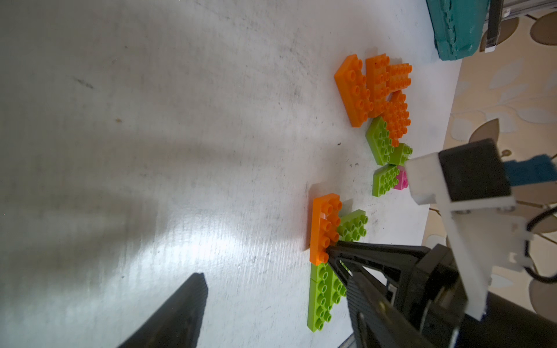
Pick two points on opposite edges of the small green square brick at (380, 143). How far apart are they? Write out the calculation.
Real span ≈ 6.3 cm
Edge pixels: (373, 120), (386, 163)
Span in the image = sqrt((386 - 373)^2 + (163 - 120)^2) = 45 px
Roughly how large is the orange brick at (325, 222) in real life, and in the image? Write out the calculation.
Real span ≈ 6.3 cm
Edge pixels: (322, 262), (328, 194)
Span in the image = sqrt((328 - 322)^2 + (262 - 194)^2) = 68 px
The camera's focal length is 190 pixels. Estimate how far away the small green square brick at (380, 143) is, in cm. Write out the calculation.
Depth = focal length * real span / span in the image = 190 * 6.3 / 45 = 26.6 cm
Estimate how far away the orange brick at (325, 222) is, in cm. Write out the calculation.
Depth = focal length * real span / span in the image = 190 * 6.3 / 68 = 17.6 cm
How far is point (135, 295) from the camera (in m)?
0.109
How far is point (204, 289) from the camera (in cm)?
9.5
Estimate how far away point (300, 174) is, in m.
0.181
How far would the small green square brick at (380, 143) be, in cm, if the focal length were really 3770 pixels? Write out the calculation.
Depth = focal length * real span / span in the image = 3770 * 6.3 / 45 = 527.8 cm
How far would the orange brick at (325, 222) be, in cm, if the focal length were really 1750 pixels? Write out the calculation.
Depth = focal length * real span / span in the image = 1750 * 6.3 / 68 = 162.1 cm
